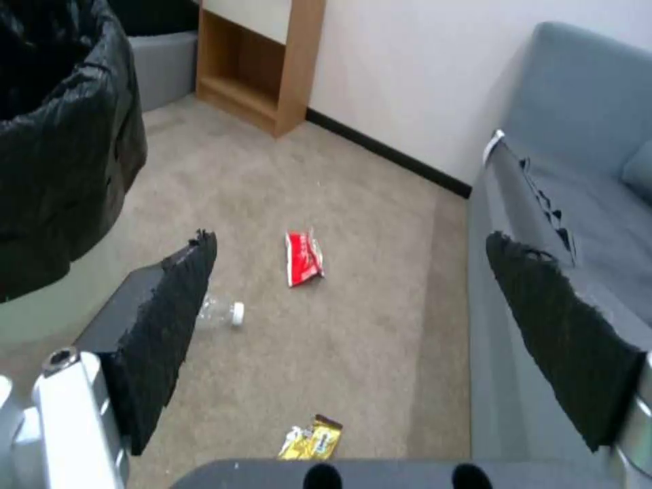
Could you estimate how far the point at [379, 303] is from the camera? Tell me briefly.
The depth of the point at [379, 303] is 33.1in.
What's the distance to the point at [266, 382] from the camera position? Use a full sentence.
The distance between the lens and the point at [266, 382] is 23.4in.
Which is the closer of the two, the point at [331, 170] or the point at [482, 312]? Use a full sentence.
Checking the point at [331, 170] against the point at [482, 312], the one with less depth is the point at [482, 312].
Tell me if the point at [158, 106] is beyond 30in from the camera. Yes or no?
Yes.
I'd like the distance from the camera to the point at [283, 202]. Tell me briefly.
The point at [283, 202] is at a depth of 41.1in.
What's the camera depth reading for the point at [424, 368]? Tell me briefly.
The point at [424, 368] lies at roughly 28.7in from the camera.
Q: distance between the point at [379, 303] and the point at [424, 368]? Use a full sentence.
The real-world distance between the point at [379, 303] and the point at [424, 368] is approximately 6.5in.
